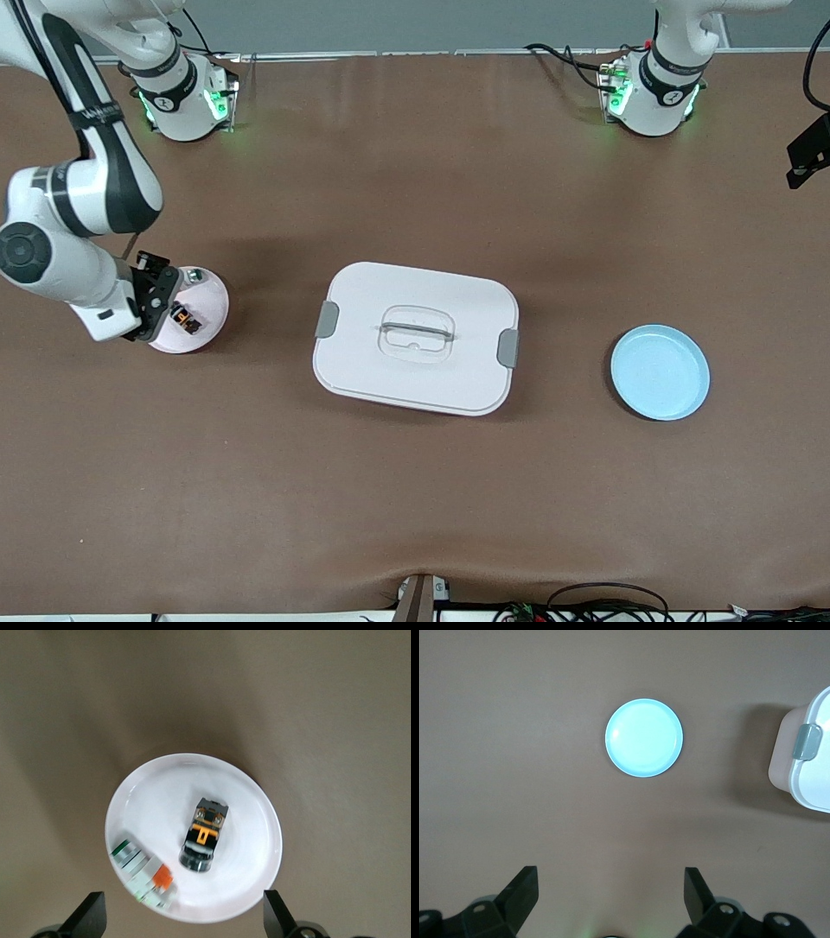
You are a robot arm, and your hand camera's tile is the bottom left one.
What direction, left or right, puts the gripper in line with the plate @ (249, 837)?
right
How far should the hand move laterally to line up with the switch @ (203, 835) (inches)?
0.5 inches right
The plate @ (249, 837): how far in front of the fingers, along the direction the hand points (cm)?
around 10.8 centimetres
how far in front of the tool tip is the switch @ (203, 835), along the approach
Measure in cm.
around 8.4 centimetres
